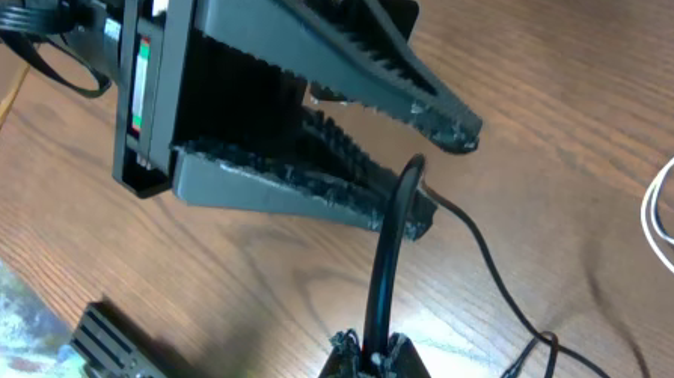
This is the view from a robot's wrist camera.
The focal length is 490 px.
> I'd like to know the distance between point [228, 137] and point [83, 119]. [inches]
around 24.9 inches
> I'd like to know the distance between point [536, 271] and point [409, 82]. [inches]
around 13.0 inches
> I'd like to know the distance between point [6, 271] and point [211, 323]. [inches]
around 23.5 inches
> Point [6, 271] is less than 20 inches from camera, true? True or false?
false
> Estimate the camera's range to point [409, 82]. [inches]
around 5.5 inches
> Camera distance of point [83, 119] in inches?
around 27.8 inches
